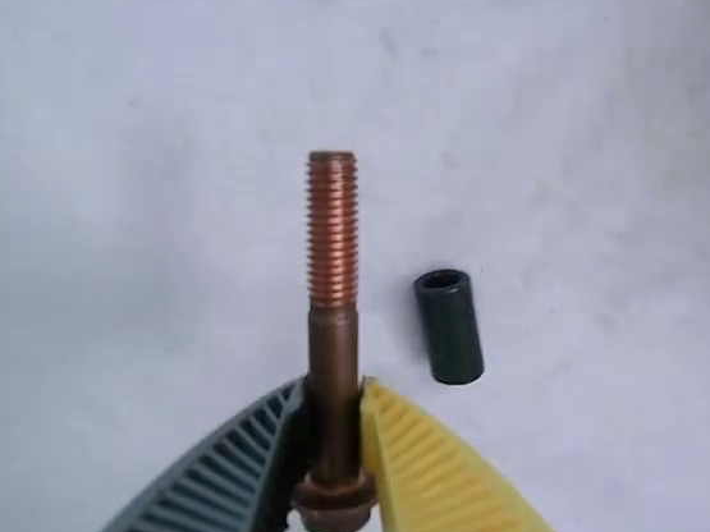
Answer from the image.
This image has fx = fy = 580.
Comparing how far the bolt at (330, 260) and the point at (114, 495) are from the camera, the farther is the point at (114, 495).
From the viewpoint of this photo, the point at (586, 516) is 0.231m away.
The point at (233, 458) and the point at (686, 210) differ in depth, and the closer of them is the point at (233, 458).
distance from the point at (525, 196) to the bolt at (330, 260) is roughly 0.092m
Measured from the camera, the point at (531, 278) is 0.189m away.
